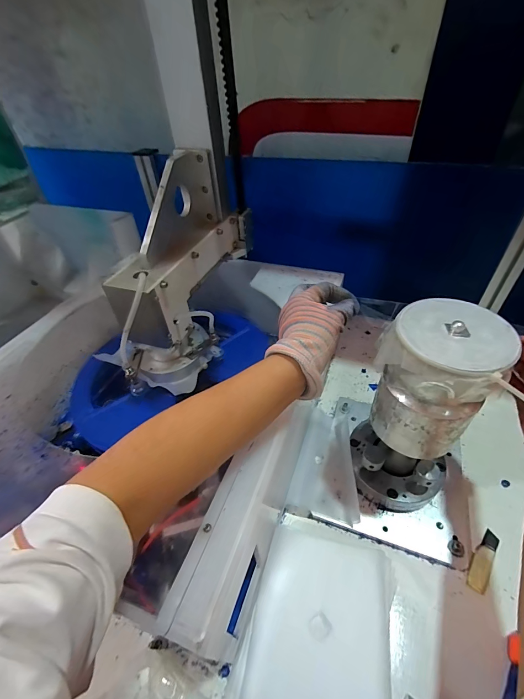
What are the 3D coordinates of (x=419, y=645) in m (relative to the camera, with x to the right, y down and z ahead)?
(0.183, 0.343, 0.349)

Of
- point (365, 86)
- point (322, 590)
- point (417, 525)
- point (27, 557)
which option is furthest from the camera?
point (365, 86)

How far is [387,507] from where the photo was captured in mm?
449

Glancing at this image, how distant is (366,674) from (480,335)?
382 mm

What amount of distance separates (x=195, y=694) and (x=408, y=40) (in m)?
1.004

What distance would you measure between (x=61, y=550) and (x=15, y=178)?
639 mm

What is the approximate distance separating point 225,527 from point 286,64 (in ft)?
2.684

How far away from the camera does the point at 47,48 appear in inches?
30.82

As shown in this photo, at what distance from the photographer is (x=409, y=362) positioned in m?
0.296

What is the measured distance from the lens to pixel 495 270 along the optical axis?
59.8 cm

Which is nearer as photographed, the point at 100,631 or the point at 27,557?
the point at 27,557

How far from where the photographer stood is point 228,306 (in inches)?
27.64

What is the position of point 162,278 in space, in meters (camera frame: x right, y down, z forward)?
(-0.124, -0.088, 0.399)

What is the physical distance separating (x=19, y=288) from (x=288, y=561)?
3.090 feet

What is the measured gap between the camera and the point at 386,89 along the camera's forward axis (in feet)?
2.043

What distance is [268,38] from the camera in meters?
0.621

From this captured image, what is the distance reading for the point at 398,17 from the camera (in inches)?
21.94

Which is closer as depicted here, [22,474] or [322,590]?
[22,474]

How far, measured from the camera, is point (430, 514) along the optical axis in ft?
1.438

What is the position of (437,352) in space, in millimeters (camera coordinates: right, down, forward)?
(160, 3, 283)

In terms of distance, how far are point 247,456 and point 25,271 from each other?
2.824 feet

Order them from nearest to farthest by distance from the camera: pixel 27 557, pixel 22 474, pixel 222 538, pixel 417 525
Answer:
1. pixel 27 557
2. pixel 222 538
3. pixel 22 474
4. pixel 417 525

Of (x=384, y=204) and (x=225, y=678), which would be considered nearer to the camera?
(x=225, y=678)
